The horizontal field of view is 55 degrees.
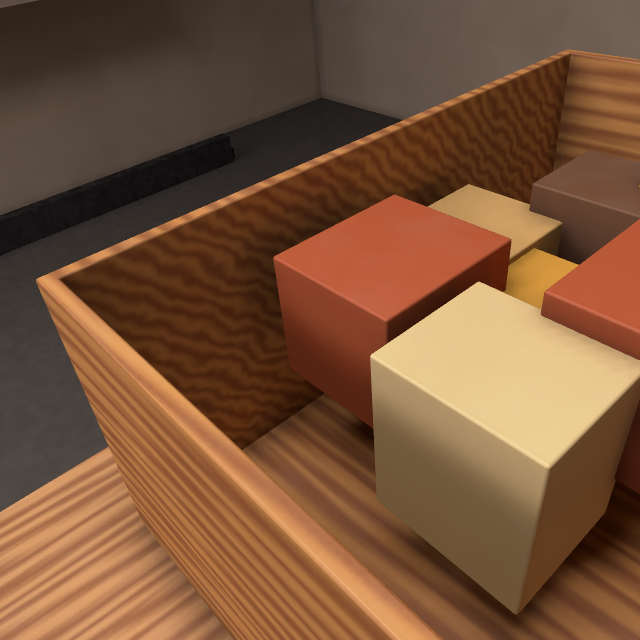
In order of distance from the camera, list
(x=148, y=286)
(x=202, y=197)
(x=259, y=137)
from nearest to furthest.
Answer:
(x=148, y=286) → (x=202, y=197) → (x=259, y=137)

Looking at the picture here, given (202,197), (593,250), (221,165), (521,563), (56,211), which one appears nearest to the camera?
(521,563)

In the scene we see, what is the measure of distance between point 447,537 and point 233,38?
3.427 meters

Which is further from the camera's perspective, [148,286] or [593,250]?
[593,250]

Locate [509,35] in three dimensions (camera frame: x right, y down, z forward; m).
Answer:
(0.852, -1.279, 2.748)

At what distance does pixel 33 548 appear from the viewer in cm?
53.3

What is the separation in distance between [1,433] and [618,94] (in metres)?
1.743

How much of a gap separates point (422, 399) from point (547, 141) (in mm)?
513

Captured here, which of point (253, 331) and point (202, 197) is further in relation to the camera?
point (202, 197)

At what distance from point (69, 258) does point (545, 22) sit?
7.337 feet

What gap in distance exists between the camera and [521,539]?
0.325 m

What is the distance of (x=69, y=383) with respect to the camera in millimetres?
1899

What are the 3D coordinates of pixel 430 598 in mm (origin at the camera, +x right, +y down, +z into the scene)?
(82, 206, 453)

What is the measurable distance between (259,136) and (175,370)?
10.377 ft

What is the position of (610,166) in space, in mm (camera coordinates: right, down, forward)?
(260, -137, 547)

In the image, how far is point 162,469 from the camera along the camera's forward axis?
357 mm

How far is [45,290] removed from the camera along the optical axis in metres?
0.379

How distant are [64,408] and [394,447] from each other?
1.649 m

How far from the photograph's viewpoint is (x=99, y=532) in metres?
0.541

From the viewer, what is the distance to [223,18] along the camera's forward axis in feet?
10.632

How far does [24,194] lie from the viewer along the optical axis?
293.6 centimetres

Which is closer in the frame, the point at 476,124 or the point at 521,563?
the point at 521,563

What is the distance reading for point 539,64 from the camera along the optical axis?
65.4 cm
